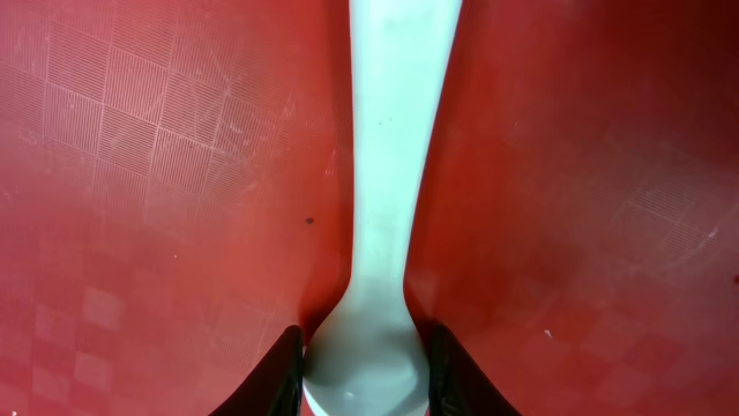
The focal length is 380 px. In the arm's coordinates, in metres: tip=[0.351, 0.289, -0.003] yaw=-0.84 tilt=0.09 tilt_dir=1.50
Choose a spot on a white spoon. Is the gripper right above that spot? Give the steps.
White spoon: pixel (387, 173)
Where the gripper would land: (365, 344)
Offset right in the image ≈ 0.005 m
Offset up in the image ≈ 0.046 m
Image right, in the arm's axes = (cos(yaw), sin(yaw)) = (cos(-0.84), sin(-0.84)) = (0.667, -0.745)
Image up, in the arm's axes = (-sin(yaw), cos(yaw)) = (0.745, 0.667)
Move = offset right · image right + offset up · image up = 0.005 · (0.667, -0.745) + 0.046 · (0.745, 0.667) = (0.038, 0.027) m
Goal = tip + move = (0.351, 0.289) + (0.038, 0.027) = (0.389, 0.316) m
Distance to move = √(0.038² + 0.027²) = 0.047 m
Lined up (within 0.02 m)? 0.047 ≥ 0.02, so no
